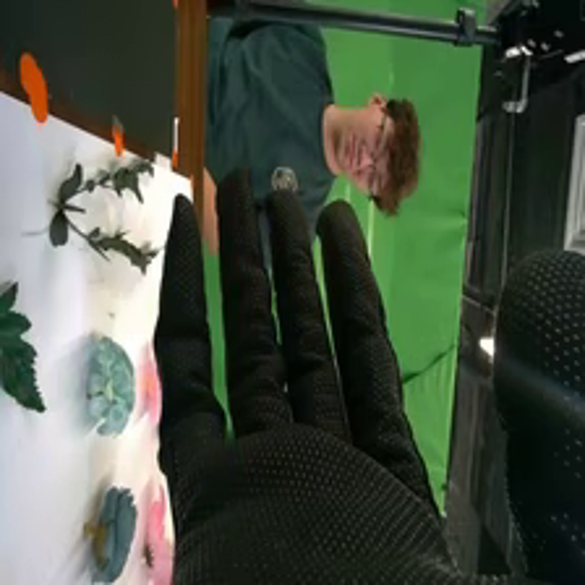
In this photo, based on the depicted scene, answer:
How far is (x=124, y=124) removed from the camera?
0.269 meters

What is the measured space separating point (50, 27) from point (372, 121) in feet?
2.646

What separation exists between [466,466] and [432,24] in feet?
8.776

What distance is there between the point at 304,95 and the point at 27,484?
874 mm

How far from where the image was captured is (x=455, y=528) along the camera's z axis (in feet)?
8.928

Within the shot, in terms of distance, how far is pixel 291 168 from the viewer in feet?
3.058

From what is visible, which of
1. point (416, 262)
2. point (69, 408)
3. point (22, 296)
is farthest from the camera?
point (416, 262)

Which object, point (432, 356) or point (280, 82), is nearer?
point (280, 82)

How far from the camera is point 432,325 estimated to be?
4.877 feet

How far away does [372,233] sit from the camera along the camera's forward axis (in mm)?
1463

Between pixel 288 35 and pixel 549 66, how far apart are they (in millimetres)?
1984

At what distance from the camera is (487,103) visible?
243.0 centimetres

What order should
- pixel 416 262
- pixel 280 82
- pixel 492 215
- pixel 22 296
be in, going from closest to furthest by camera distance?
pixel 22 296 < pixel 280 82 < pixel 416 262 < pixel 492 215

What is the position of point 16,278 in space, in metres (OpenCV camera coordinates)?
(-0.162, -0.004, 0.170)

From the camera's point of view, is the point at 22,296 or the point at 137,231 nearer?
the point at 22,296

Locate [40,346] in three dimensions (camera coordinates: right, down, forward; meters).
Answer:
(-0.163, 0.020, 0.187)

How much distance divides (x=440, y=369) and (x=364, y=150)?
0.919m

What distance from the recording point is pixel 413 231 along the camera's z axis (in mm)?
1452

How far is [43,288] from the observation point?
0.618ft

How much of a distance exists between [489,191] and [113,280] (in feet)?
9.349

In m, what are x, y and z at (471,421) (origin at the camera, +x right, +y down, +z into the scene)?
(1.527, 0.640, 2.542)

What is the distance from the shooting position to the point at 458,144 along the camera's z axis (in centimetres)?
138.9

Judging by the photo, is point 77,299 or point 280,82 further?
point 280,82
